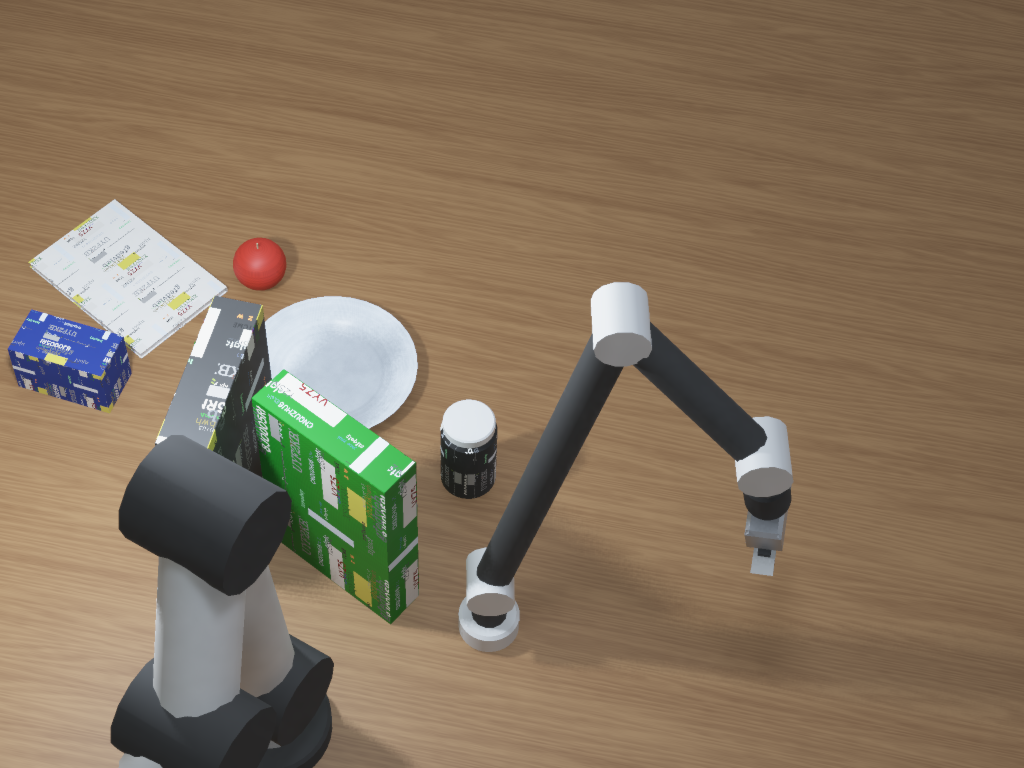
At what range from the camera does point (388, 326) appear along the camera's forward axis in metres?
2.599

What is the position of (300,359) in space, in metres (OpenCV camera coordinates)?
(-0.276, -0.032, 2.583)

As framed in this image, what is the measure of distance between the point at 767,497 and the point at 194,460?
588 mm

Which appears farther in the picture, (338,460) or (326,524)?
(326,524)

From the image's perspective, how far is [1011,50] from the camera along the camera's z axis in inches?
116.31

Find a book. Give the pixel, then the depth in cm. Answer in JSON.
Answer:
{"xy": [128, 277], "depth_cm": 264.6}

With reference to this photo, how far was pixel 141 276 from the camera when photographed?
2.647m

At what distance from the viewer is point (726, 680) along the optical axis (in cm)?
233.4

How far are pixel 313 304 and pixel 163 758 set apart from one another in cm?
87.4

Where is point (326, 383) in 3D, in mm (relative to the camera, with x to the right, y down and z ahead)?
(-240, -1, 2562)

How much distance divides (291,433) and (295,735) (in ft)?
1.088

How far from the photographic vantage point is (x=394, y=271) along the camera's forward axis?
2.678 metres

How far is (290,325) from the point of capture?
8.536ft

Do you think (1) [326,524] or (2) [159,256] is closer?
(1) [326,524]

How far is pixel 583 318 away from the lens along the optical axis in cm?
264.0

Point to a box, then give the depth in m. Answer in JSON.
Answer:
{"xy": [70, 361], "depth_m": 2.475}

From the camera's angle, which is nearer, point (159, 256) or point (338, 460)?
point (338, 460)

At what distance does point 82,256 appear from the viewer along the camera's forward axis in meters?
2.664

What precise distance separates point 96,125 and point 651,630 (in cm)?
110.0
